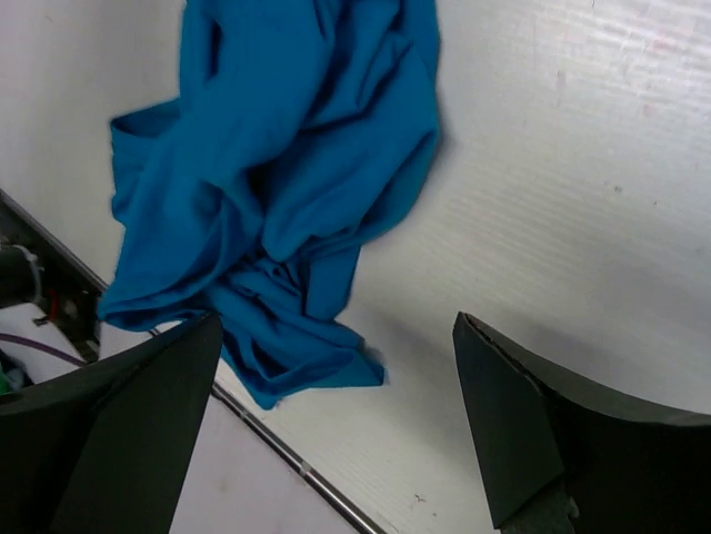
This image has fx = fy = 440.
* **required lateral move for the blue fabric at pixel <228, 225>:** left
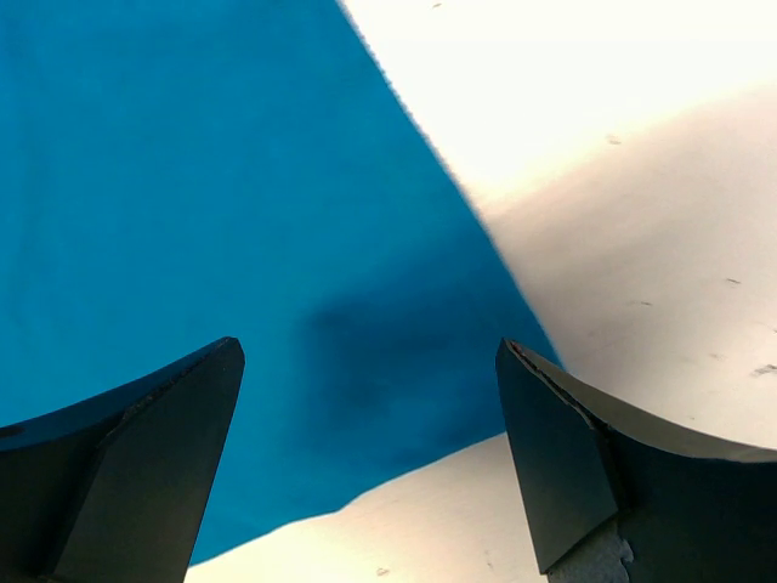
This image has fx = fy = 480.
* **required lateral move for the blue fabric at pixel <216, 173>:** left
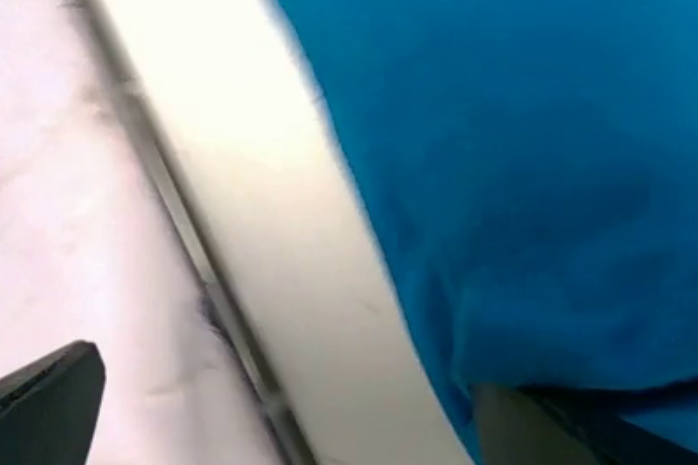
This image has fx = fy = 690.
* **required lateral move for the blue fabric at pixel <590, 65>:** right
